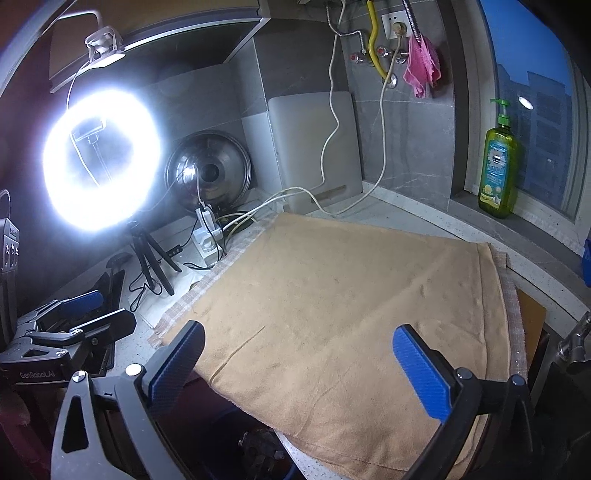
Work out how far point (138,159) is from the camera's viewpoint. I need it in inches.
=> 14.6 inches
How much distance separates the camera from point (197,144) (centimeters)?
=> 64.2 centimeters
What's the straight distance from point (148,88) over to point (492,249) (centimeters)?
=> 108.6 centimeters
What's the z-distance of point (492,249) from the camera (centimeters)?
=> 38.9 centimeters
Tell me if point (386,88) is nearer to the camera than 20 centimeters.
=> no
